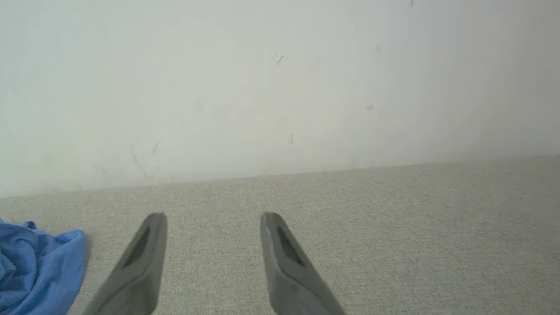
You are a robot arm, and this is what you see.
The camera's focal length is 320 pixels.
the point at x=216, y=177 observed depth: 21.6 inches
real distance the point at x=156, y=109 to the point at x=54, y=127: 6.4 inches
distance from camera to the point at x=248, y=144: 21.1 inches
